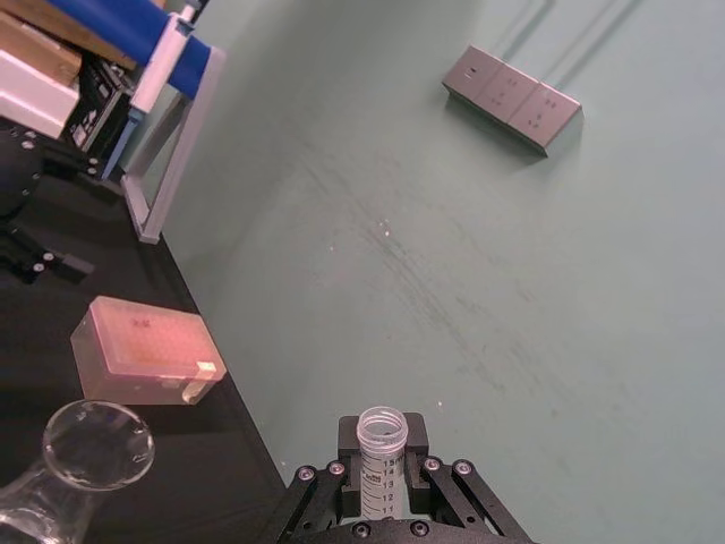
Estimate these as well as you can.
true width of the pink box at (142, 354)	9 centimeters
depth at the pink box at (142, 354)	38 centimeters
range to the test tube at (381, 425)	15 centimeters
